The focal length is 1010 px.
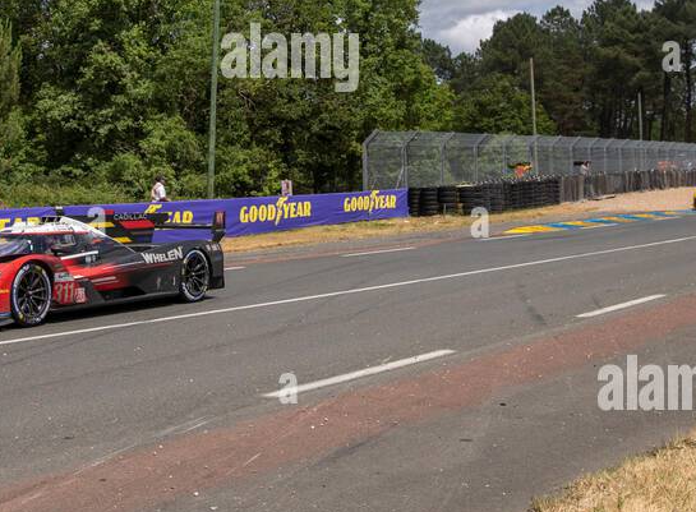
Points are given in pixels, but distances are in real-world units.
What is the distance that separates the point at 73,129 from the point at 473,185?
1852 cm

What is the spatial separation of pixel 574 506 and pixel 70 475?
9.42 ft

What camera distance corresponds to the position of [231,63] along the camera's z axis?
42.3 m

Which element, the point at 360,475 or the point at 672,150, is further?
the point at 672,150

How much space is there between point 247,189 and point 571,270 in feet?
82.6

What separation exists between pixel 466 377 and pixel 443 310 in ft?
13.2

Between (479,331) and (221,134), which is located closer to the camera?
(479,331)

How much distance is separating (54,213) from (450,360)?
6585 mm

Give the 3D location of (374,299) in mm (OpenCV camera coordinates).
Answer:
(363, 580, 14449)

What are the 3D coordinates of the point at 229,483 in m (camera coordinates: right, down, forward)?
(-0.70, 1.30, 6.06)

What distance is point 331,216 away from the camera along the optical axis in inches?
1311

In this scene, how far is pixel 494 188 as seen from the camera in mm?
39775

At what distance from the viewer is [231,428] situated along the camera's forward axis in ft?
23.9

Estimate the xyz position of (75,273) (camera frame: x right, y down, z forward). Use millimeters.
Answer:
(-3358, 212, 12435)

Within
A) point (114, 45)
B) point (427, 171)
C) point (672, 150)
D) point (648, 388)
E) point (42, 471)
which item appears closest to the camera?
point (42, 471)

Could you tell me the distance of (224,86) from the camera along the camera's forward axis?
139 feet

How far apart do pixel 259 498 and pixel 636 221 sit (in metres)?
32.1

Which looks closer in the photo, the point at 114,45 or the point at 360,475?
the point at 360,475

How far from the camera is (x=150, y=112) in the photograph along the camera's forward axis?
43.7 metres

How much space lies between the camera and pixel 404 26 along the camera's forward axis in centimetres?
6270

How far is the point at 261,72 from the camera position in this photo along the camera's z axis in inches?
1718

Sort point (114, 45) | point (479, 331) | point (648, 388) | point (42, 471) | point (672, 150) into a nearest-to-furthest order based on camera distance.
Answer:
point (42, 471)
point (648, 388)
point (479, 331)
point (114, 45)
point (672, 150)

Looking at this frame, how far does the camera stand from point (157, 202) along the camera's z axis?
24372 mm
